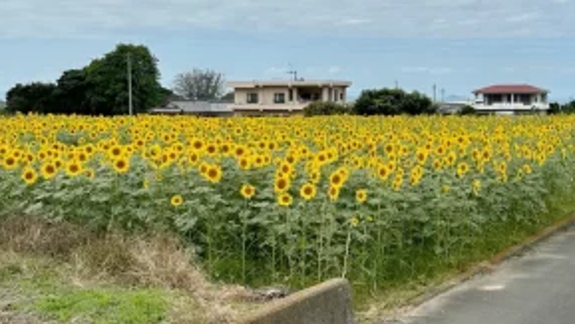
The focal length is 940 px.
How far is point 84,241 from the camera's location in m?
7.40

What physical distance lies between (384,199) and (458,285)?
3.48 feet

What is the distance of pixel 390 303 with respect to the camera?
24.7ft

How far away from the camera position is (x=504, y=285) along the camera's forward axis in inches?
330

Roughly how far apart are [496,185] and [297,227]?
3.73m

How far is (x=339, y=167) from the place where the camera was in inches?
340

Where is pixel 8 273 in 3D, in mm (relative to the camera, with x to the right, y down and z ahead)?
(-1893, 764, 6731)

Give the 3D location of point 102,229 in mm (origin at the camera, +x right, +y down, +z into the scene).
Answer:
(-1526, 563, 8073)

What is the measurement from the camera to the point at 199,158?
8.75 m

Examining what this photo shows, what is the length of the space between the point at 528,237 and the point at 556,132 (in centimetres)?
739

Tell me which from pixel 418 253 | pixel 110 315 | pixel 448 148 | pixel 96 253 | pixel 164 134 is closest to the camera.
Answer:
pixel 110 315

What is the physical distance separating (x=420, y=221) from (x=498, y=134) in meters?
6.64

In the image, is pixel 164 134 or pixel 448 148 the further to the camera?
pixel 164 134

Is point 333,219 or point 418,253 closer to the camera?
point 333,219

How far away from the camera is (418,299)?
774cm

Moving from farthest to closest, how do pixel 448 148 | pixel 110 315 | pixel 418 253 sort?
1. pixel 448 148
2. pixel 418 253
3. pixel 110 315

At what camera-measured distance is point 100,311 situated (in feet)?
18.6

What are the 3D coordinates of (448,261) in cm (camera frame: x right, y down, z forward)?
(157, 97, 904)

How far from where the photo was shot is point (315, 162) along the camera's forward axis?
809cm

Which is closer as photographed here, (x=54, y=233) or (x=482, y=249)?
(x=54, y=233)

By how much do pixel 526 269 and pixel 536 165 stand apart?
344cm

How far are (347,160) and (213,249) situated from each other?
2.35 m

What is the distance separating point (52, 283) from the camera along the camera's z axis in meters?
6.43
